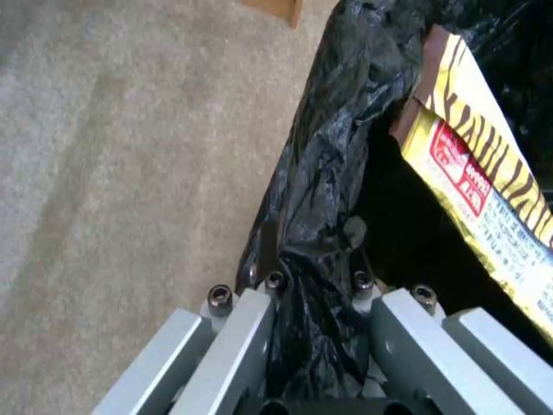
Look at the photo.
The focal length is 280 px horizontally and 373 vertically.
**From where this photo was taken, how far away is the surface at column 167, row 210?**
about 0.417 m

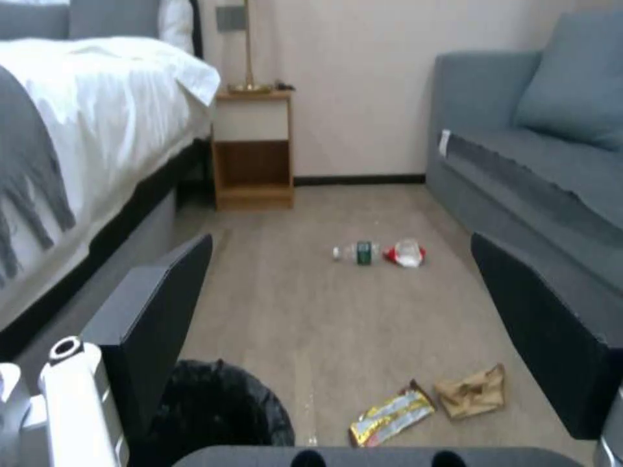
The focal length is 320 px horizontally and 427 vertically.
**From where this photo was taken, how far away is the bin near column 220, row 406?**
about 0.405 m

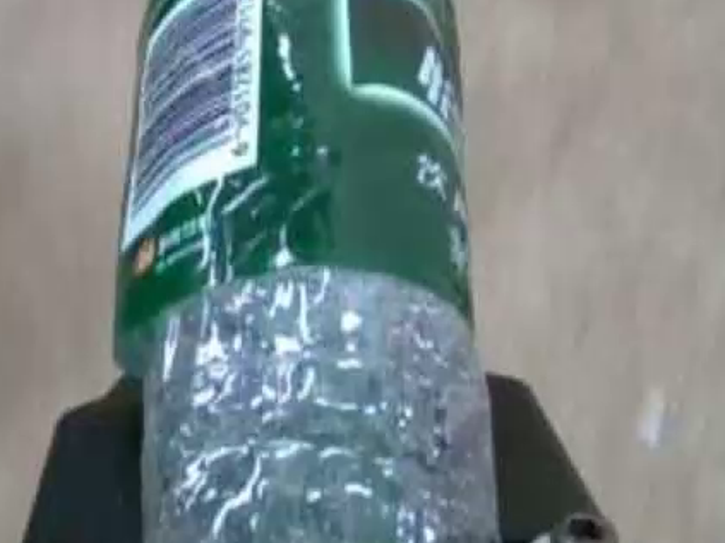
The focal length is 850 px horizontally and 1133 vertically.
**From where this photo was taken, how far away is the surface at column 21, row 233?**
about 0.393 m

